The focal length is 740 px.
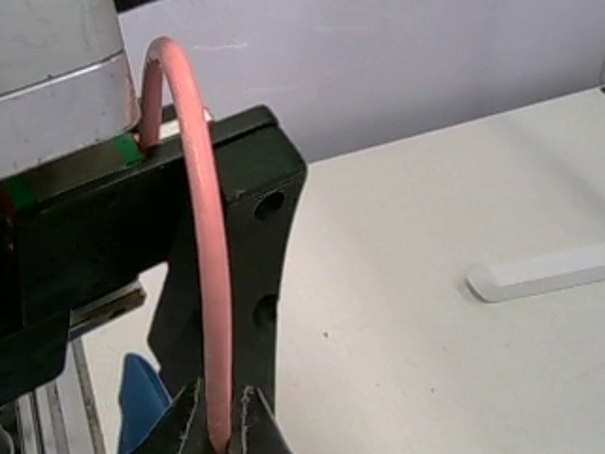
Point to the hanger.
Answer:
(193, 179)

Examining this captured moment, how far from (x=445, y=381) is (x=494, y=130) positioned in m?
0.378

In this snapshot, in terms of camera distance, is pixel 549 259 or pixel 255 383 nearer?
pixel 255 383

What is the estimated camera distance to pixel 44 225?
0.452ft

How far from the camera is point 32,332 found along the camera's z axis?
0.170 metres

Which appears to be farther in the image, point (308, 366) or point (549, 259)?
point (549, 259)

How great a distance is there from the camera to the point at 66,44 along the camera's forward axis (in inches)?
3.41

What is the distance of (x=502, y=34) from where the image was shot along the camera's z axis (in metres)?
0.888

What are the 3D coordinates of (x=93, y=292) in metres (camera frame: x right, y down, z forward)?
(-0.050, 0.016, 0.173)

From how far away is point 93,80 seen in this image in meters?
0.089

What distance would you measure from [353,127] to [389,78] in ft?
0.221

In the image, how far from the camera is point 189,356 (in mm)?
195

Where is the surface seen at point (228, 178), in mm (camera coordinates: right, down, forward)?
(-15, -10, 150)

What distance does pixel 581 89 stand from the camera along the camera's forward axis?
3.213 feet

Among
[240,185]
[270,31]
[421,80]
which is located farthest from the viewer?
[421,80]

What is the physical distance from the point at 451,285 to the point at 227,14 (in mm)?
343

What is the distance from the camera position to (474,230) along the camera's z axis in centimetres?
74.8

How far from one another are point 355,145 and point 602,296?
13.72 inches
